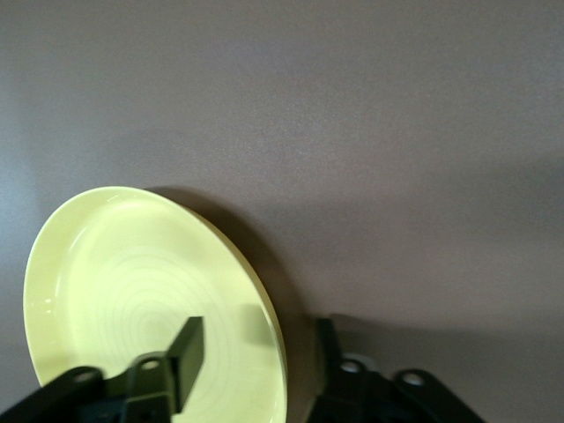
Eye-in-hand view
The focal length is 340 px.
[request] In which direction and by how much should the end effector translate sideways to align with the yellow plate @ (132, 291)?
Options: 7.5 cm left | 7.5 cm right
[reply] 7.5 cm left
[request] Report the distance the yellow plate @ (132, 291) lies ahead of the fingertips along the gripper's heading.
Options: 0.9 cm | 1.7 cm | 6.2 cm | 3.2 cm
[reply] 3.2 cm
